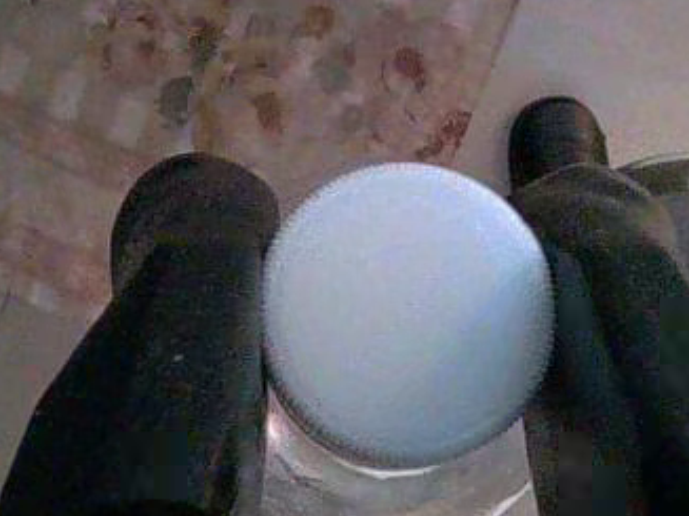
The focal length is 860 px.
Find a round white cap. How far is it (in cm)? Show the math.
Location: (405, 308)
Edges: (407, 165), (407, 466)
Span in the image = 466 − 165 = 301 px
True span ≈ 2.8 cm
Depth = focal length × true span / span in the image = 860 × 2.8 / 301 = 8.0 cm
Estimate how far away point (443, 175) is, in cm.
8.5
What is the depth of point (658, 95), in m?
0.621
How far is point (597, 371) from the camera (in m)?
0.071
